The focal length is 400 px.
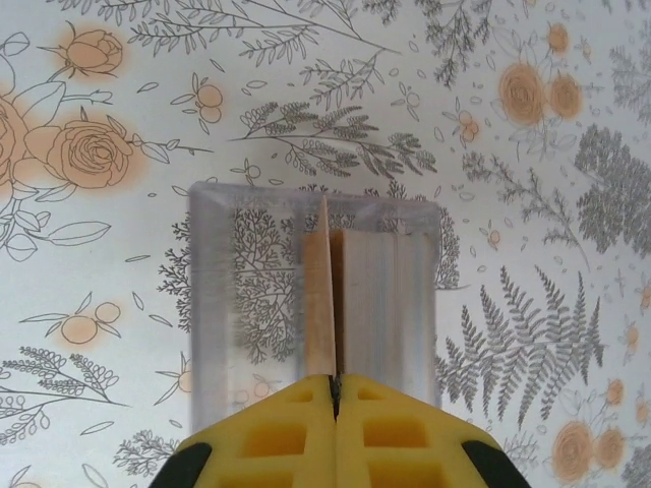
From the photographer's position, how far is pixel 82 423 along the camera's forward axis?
14.9cm

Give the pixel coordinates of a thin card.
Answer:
(320, 295)

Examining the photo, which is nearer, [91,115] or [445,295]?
[91,115]

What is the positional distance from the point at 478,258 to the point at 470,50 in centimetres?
12.3

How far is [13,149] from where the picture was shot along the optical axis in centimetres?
14.2

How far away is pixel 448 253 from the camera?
8.78 inches

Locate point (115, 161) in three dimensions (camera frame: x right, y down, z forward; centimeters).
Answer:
(-8.4, -3.3, 15.5)

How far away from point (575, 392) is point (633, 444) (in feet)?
0.265

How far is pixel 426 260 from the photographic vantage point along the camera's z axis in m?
0.203

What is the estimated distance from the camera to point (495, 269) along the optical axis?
23.8 cm

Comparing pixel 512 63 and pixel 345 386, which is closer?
pixel 345 386

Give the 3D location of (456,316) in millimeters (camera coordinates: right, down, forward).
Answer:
(72, 41, 225)

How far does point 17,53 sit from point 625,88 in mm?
371

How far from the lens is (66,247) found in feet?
0.486

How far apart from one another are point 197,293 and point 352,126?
109 millimetres

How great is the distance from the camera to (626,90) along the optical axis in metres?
0.296

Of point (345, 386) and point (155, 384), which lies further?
point (155, 384)

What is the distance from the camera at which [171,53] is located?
0.164m
